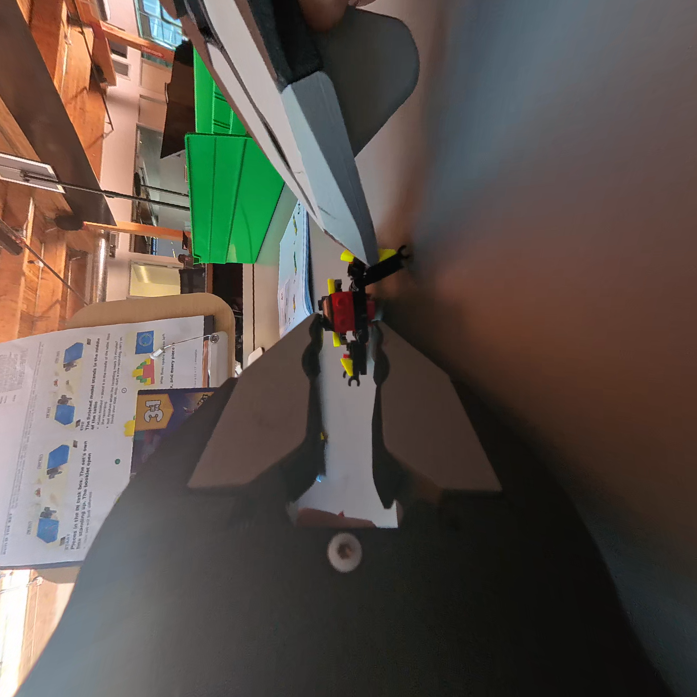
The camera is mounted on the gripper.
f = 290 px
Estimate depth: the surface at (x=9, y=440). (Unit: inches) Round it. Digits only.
15

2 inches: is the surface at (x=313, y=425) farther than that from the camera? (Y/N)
Y

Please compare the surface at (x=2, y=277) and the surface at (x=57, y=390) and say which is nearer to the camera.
surface at (x=57, y=390)

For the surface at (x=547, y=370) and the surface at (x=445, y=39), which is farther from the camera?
surface at (x=445, y=39)

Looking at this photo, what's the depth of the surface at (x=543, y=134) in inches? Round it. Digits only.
3

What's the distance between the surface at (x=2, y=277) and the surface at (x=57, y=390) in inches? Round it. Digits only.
241

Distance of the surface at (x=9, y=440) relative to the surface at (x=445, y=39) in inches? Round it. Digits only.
23

